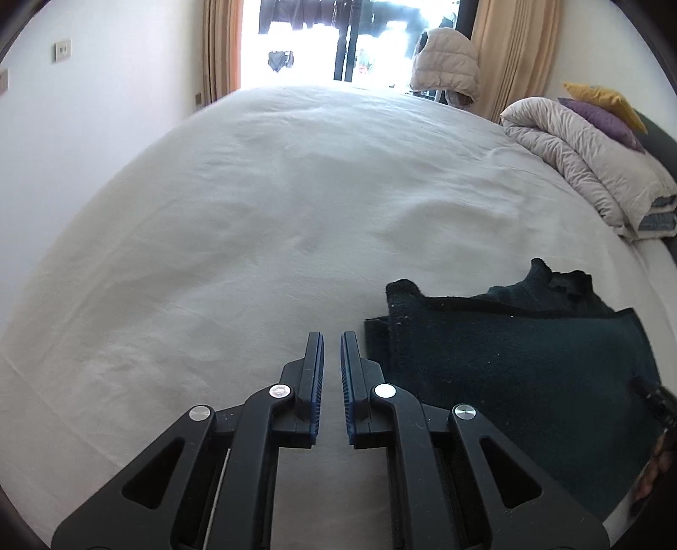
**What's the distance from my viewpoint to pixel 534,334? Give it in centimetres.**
~15.0 centimetres

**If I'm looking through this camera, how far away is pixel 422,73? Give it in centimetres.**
~135.3 centimetres

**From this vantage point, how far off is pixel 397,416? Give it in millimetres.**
~62 millimetres

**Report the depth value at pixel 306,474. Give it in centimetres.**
~10.3 centimetres

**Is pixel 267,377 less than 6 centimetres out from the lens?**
No

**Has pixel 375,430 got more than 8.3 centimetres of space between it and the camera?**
No

